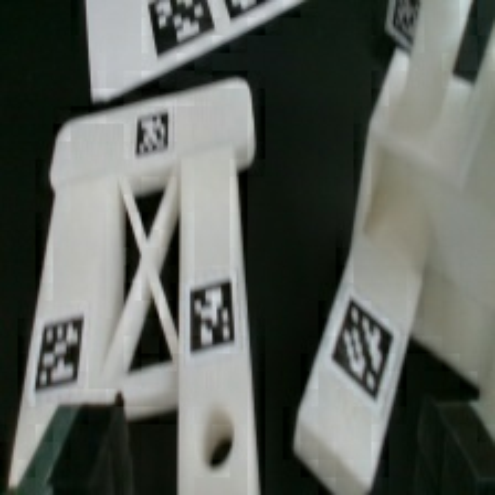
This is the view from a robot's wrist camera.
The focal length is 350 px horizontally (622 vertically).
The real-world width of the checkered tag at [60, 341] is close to 18 mm.
